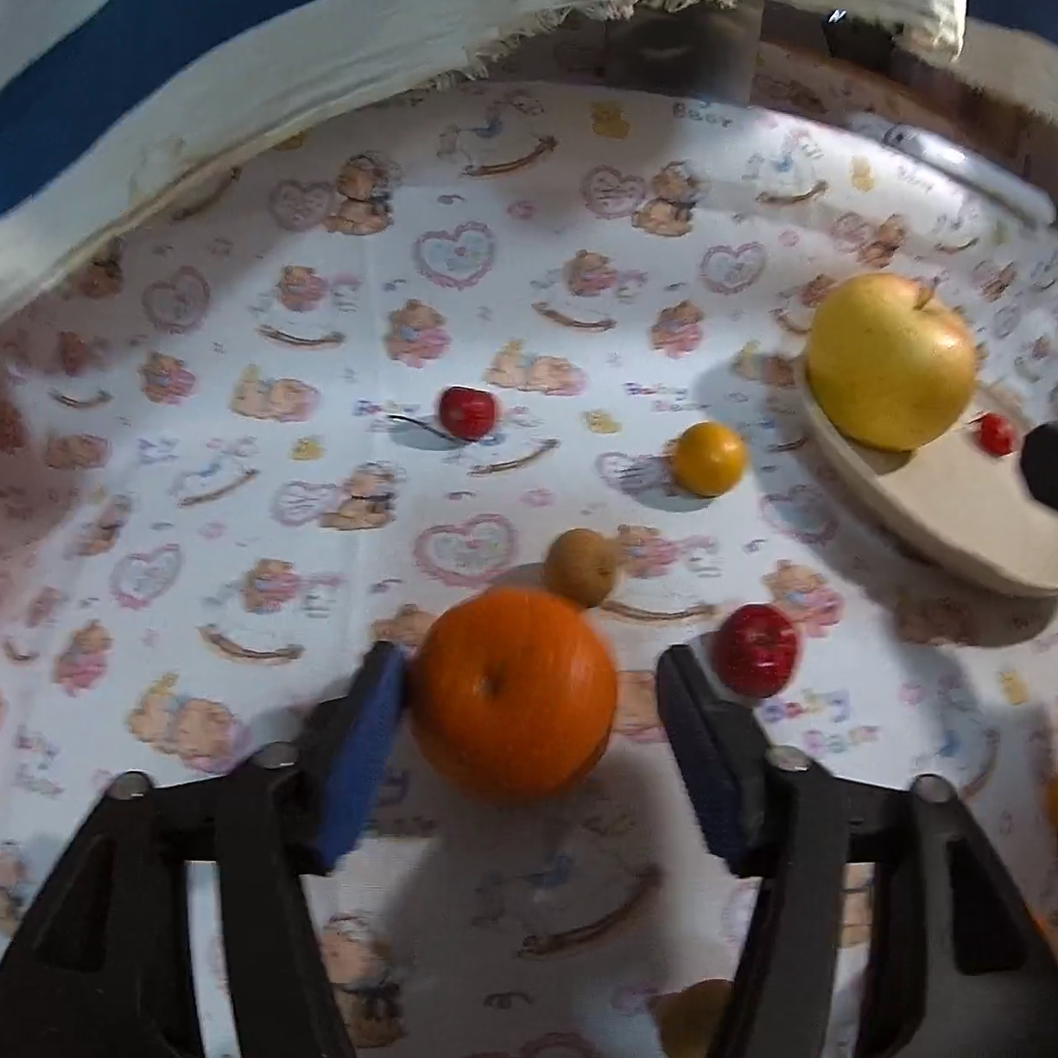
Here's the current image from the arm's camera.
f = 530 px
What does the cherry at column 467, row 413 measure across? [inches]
About 1.0 inches.
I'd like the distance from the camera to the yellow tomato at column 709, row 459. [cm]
That's 18.5 centimetres.
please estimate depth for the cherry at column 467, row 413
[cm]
The camera is 21.0 centimetres from the cherry at column 467, row 413.
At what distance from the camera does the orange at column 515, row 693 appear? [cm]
It's 10.3 centimetres away.
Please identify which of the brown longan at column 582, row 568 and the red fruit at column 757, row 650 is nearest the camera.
Pretty sure it's the red fruit.
